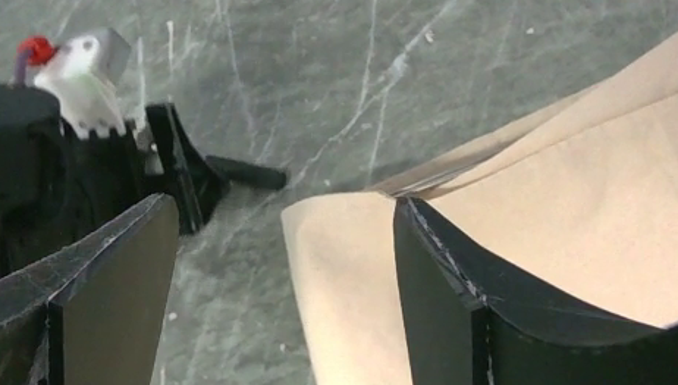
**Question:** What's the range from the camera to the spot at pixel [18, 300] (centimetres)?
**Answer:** 8.4

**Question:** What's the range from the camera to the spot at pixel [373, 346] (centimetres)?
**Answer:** 39.8

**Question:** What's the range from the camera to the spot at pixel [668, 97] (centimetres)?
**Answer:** 34.6

